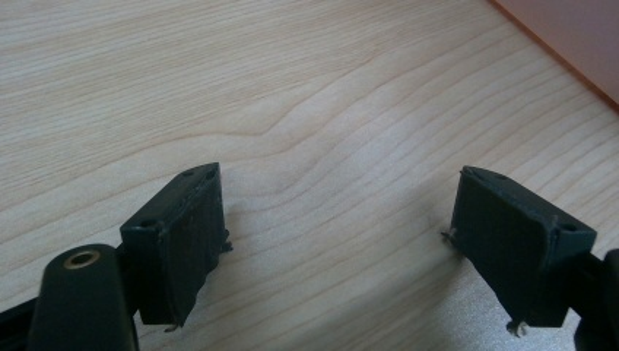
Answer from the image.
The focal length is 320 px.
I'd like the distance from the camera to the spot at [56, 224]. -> That's 0.13 m.
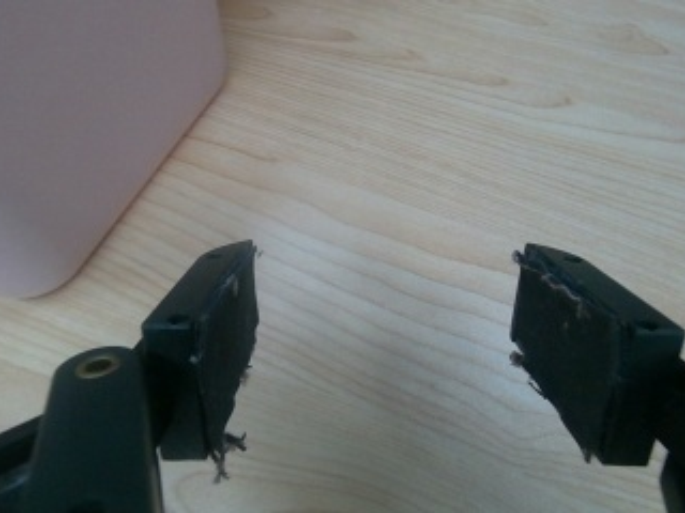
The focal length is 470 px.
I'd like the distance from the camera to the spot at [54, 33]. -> That's 0.13 m.
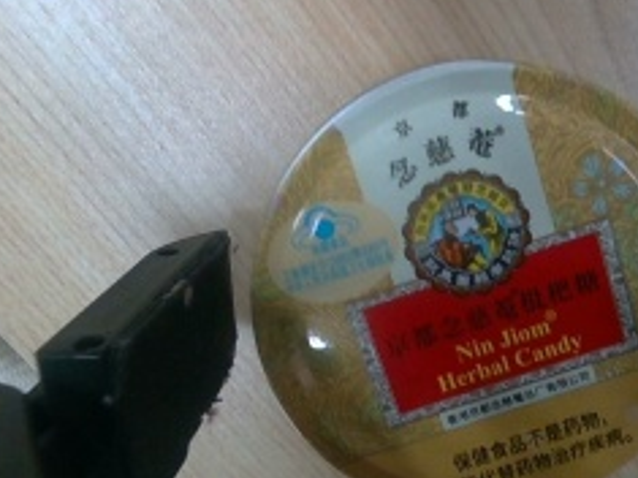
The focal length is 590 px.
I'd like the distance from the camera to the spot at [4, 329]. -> That's 0.12 m.
